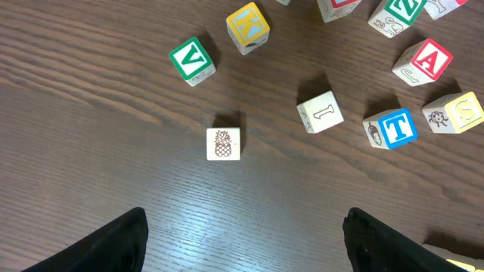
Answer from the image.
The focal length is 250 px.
[request] With 300 mm more along my pointing direction, would I still be short of the white blue-L cube at <390, 129>?
[reply] nope
[request] With 80 mm more along my pointing direction, would I still be short of the pineapple block at <222, 136>?
[reply] yep
[request] With 300 mm more along my pointing direction, would I still be short of the green-lettered cube at <190, 59>?
[reply] nope
[request] With 80 mm more along my pointing direction, would I still be short of the yellow-topped cube at <247, 26>?
[reply] yep
[request] What would it take, sideways and vertically, for the arm to point at the yellow-topped cube at <247, 26>?
[reply] 4 mm right and 65 mm up
[request] Relative to the TCP, is the green-lettered cube at <190, 59> off to the right?
[reply] nope
